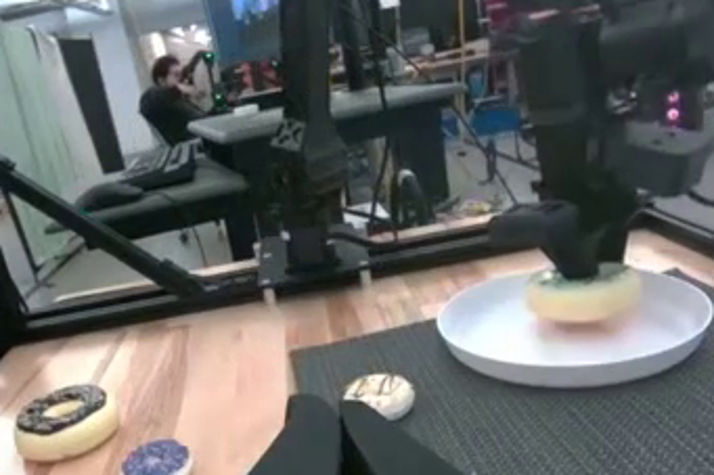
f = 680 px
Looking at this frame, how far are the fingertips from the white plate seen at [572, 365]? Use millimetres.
382
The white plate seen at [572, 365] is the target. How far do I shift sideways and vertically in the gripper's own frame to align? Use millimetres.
182 right, then 135 down
